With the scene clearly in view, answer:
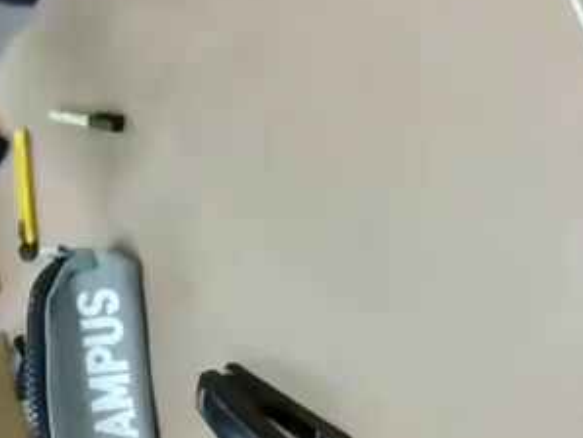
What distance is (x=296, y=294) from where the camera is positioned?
453 mm

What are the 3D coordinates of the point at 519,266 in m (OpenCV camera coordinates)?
(0.112, 0.021, 0.339)

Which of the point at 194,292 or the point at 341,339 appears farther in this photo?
the point at 194,292

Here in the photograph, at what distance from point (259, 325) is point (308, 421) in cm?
7.8

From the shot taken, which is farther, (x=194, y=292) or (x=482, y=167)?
(x=194, y=292)

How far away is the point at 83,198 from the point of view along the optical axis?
2.169 feet

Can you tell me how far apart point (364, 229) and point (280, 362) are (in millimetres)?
115

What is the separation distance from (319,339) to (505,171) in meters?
0.164

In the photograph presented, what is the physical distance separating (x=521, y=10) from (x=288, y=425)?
0.290 m

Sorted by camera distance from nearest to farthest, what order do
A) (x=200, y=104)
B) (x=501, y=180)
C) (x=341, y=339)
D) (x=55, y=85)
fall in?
(x=501, y=180), (x=341, y=339), (x=200, y=104), (x=55, y=85)

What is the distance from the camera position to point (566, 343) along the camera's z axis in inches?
12.61

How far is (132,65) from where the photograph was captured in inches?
23.25

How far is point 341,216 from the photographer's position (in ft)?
1.393

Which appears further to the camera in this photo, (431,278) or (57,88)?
(57,88)

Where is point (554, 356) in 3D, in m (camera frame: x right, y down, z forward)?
(0.128, 0.063, 0.325)

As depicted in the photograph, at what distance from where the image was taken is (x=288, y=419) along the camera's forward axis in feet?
1.477

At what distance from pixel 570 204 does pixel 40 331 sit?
0.421 meters

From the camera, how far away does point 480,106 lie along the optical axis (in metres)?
0.354

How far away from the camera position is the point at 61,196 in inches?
27.48

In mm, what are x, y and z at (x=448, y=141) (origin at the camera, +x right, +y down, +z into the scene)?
(82, -42, 369)

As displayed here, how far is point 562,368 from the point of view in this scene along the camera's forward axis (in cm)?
32.1

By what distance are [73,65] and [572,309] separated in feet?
1.737

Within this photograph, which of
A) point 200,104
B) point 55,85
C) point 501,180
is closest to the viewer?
point 501,180
